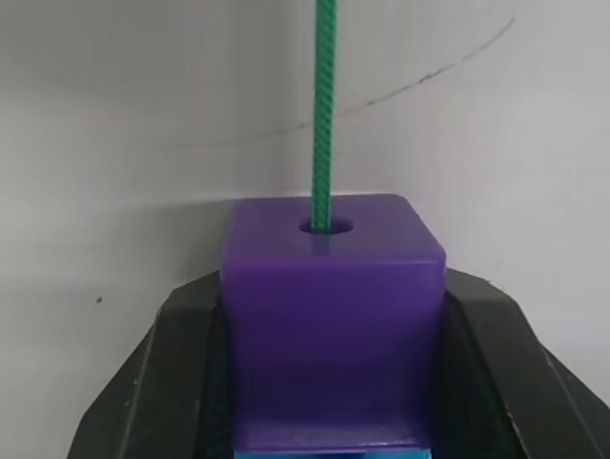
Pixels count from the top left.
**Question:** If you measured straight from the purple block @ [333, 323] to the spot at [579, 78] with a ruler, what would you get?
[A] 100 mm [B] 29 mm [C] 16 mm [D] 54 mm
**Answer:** D

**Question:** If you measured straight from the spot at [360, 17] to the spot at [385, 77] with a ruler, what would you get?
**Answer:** 10 mm

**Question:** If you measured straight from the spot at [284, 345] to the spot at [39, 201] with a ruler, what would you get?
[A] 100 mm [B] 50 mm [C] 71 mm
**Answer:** B

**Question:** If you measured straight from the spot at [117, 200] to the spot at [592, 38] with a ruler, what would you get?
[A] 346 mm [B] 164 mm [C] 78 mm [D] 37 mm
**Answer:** C

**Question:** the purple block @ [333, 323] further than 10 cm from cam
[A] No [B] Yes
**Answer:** A

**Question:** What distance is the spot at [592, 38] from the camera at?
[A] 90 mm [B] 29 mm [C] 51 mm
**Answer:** A

